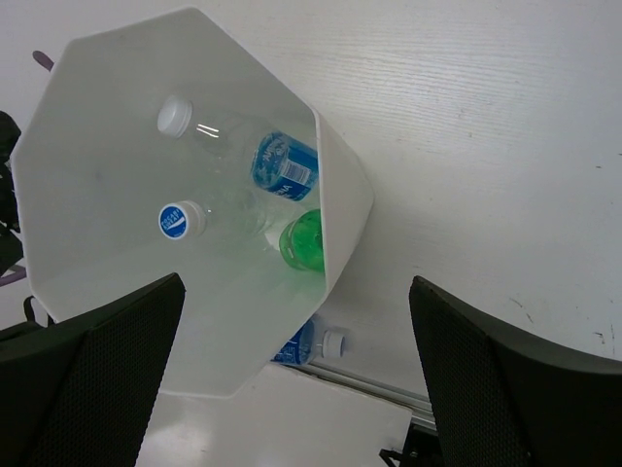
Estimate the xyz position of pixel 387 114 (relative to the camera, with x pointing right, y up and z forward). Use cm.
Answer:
(8.8, 14.5, 44.0)

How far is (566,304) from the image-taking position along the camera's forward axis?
405mm

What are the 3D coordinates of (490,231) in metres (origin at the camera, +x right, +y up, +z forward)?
(0.199, 0.009, 0.420)

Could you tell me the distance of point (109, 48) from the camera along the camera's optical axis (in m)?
0.242

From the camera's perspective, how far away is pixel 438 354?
115mm

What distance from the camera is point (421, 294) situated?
134 millimetres

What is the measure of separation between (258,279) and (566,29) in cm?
39.8

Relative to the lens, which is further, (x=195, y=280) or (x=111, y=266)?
(x=195, y=280)

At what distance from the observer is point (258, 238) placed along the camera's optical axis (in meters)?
0.452

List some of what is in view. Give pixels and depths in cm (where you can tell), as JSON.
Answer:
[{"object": "blue cap", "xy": [177, 220], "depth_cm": 29.5}, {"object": "blue label", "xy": [282, 165]}]

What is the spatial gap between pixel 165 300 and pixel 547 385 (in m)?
0.115

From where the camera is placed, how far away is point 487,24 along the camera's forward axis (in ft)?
1.297

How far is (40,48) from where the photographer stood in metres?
0.587

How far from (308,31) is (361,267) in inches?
11.48

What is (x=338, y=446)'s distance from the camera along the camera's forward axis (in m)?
0.509

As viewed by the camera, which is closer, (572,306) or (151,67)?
(151,67)

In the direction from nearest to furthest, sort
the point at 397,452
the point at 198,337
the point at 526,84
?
the point at 198,337, the point at 526,84, the point at 397,452

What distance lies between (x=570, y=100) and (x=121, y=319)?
450 mm
